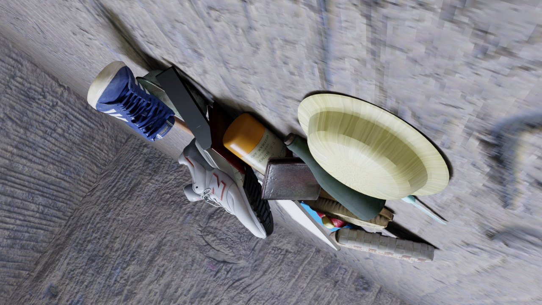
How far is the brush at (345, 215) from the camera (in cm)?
73.1
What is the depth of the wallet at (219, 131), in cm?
68.6
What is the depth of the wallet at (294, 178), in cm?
63.0
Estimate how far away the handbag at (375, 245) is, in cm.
77.8
